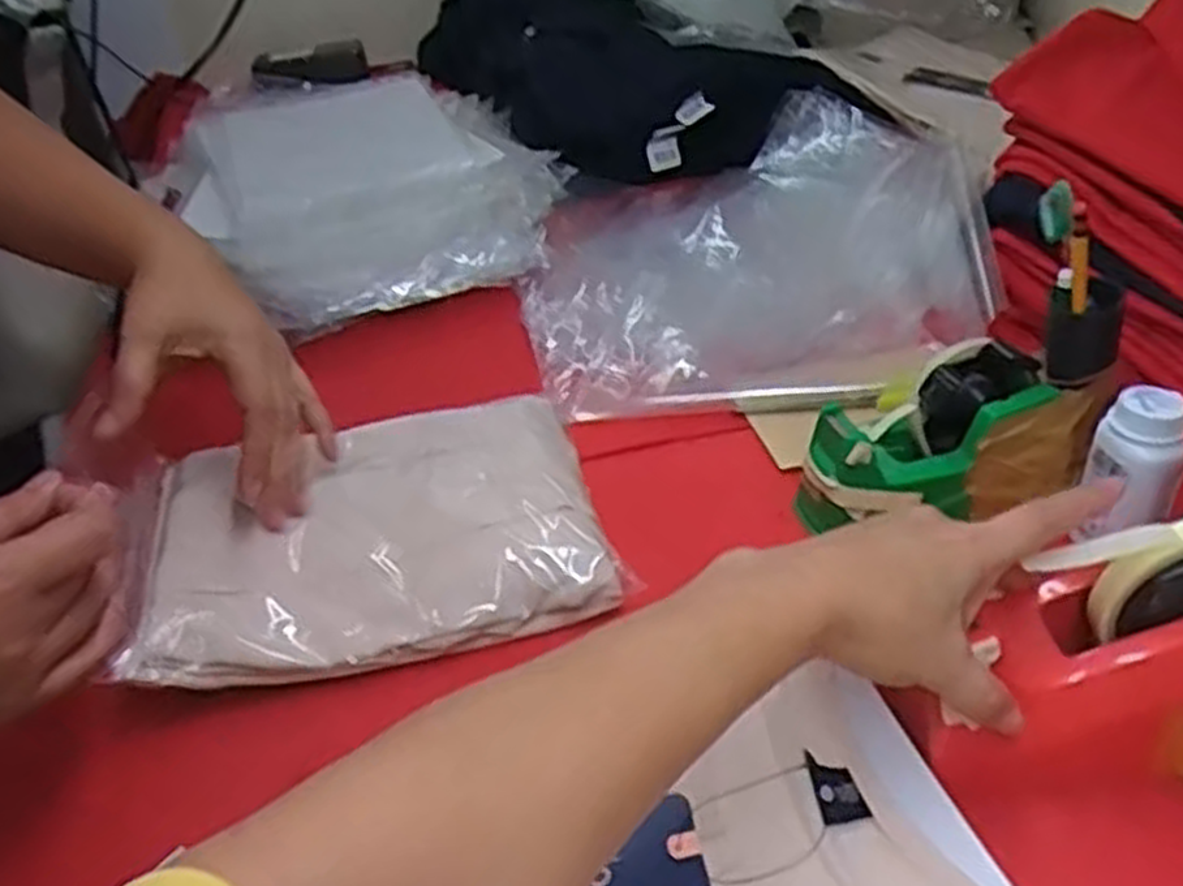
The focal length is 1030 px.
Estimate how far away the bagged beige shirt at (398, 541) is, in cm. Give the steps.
Edges: (109, 664), (625, 575)
Actual size ≈ 30.3 cm
Apparent size = √((625 − 109)² + (664 − 575)²) = 524 px
Depth = focal length × actual size ÷ apparent size = 1030 × 30.3 ÷ 524 = 59.6 cm
